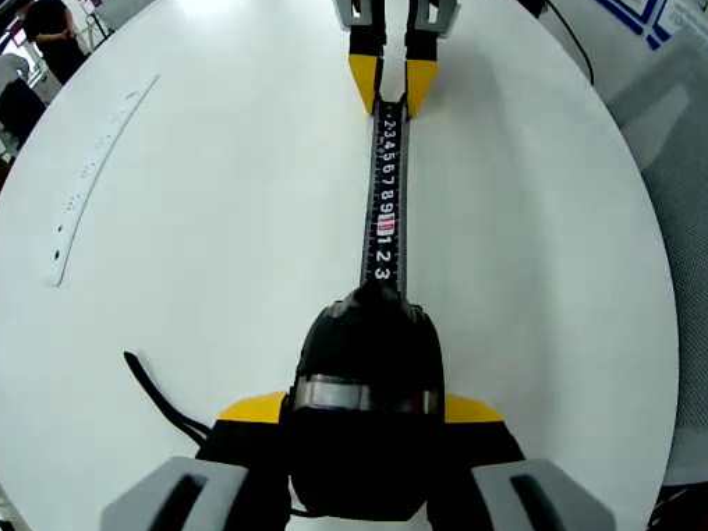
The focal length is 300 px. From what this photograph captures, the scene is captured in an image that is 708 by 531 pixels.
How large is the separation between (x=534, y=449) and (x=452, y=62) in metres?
0.331

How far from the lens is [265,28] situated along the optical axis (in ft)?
0.925

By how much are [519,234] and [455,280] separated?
5.6 cm

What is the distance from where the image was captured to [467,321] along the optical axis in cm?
15.0

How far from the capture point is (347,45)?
0.809ft

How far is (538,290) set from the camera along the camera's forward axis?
6.01 inches

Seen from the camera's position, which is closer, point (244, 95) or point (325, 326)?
point (325, 326)

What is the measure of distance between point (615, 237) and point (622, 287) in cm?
4.1

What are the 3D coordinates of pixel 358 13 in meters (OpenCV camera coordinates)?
(0.000, -0.173, 0.147)

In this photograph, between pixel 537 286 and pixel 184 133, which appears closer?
pixel 537 286

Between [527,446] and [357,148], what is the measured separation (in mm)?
221

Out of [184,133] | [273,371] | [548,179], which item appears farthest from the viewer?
[184,133]

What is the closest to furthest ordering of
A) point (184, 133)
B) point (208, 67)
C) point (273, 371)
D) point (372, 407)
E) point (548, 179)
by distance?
point (372, 407) → point (273, 371) → point (548, 179) → point (184, 133) → point (208, 67)

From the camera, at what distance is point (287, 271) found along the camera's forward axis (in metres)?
0.166

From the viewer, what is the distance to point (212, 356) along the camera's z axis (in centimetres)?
15.1

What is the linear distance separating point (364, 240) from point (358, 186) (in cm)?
4.0

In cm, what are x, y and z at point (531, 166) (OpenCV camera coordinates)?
(13.3, -7.5, 18.3)

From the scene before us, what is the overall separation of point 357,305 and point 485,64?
29.6 cm

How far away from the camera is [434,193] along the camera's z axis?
7.00 inches

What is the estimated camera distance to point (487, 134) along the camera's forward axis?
19.4 cm

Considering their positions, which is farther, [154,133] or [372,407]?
[154,133]

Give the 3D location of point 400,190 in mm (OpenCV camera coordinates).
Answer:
(28, -46, 173)

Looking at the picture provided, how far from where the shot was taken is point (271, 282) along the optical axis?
164 millimetres
